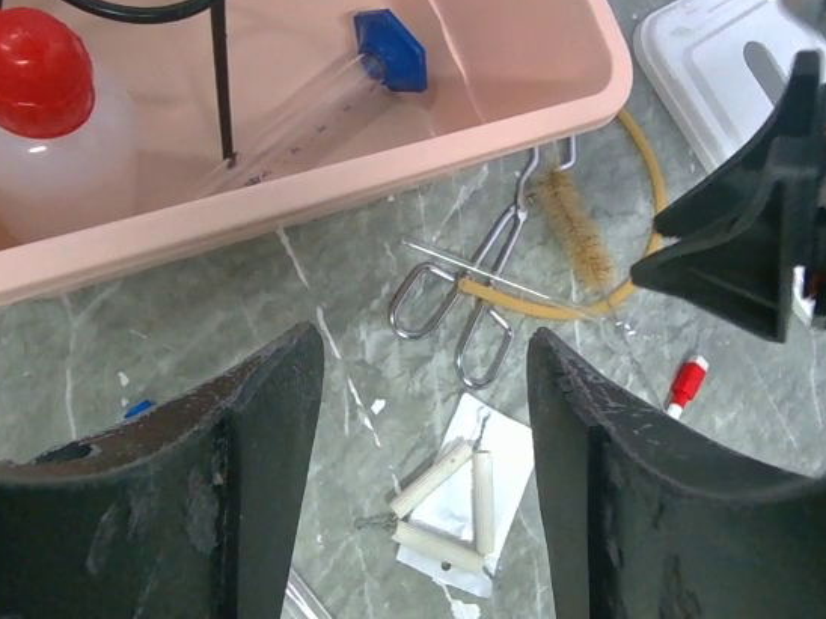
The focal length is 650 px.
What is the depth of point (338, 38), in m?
0.395
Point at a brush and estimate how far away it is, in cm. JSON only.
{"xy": [578, 234], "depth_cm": 44.0}
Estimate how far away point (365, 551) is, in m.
0.338
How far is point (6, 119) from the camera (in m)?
0.204
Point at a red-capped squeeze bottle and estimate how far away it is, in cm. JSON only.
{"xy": [41, 115], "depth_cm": 20.5}
